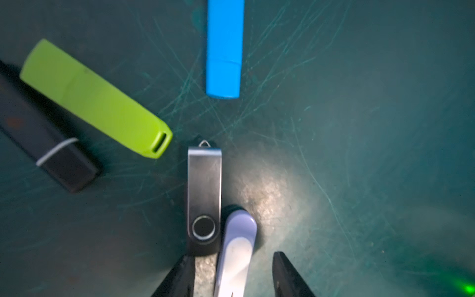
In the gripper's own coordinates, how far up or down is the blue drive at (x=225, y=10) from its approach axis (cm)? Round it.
up by 11 cm
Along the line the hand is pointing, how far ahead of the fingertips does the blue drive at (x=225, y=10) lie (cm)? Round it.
3 cm
